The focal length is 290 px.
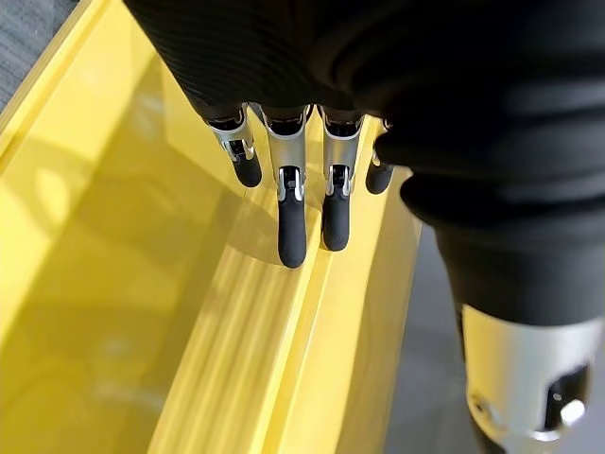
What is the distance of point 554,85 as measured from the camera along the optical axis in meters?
0.041

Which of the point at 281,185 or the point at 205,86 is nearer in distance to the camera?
the point at 205,86

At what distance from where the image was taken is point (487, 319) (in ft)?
0.209

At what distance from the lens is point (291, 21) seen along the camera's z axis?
5.6 cm

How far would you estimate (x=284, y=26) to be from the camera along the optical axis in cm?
5.7

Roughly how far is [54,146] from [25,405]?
0.554ft

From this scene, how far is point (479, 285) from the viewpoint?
2.39 inches

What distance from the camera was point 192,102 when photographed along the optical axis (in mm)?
96

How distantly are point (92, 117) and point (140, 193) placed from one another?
0.066m

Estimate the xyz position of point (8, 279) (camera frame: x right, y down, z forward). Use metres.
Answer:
(-0.192, 0.023, 0.188)

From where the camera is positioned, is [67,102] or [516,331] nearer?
[516,331]

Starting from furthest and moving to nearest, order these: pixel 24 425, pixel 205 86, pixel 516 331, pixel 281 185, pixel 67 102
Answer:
1. pixel 67 102
2. pixel 24 425
3. pixel 281 185
4. pixel 205 86
5. pixel 516 331

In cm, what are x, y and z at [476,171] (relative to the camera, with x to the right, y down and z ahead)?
(2.8, -1.2, 4.9)

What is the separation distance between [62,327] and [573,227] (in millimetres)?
252

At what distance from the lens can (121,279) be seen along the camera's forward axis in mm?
208

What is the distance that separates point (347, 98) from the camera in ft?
0.243

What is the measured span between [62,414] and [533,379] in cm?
24.5

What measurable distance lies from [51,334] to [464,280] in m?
0.237

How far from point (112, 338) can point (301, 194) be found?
16.1cm

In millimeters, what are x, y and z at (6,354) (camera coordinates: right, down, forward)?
(-184, 67, 178)

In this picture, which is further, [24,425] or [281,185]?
[24,425]

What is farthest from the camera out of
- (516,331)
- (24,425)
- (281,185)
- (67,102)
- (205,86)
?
(67,102)

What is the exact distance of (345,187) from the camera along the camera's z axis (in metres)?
0.156
